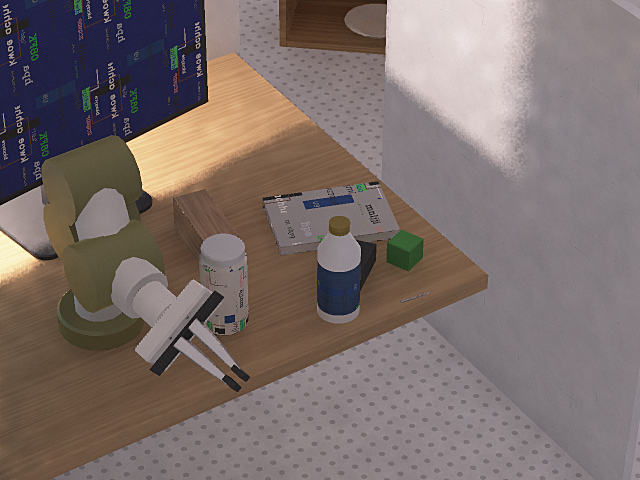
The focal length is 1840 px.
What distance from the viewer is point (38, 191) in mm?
2858

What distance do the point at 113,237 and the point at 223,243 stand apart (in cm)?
20.6

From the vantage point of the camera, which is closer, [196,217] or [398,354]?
[196,217]

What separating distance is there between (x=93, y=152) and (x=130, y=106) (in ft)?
1.30

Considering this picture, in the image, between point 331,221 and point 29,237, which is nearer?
point 331,221

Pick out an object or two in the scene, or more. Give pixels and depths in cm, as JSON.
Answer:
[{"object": "book", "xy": [315, 208], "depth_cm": 281.7}, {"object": "bottle", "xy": [338, 273], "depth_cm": 257.3}]

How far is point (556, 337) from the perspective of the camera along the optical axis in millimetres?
3264

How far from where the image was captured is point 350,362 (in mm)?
3562

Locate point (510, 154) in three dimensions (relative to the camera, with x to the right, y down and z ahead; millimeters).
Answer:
(331, -148, 3187)

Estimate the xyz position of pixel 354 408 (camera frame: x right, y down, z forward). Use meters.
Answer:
(0.065, 0.318, 3.461)

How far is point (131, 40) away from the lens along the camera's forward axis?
275.4 cm

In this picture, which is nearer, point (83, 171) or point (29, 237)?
point (83, 171)

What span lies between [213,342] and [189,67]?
27.26 inches

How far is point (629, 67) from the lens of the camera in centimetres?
281.8

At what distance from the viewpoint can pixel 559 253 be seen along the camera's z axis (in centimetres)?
316.3

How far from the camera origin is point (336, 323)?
8.631 ft

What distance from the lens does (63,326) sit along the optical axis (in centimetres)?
258.1

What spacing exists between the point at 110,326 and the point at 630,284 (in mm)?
919
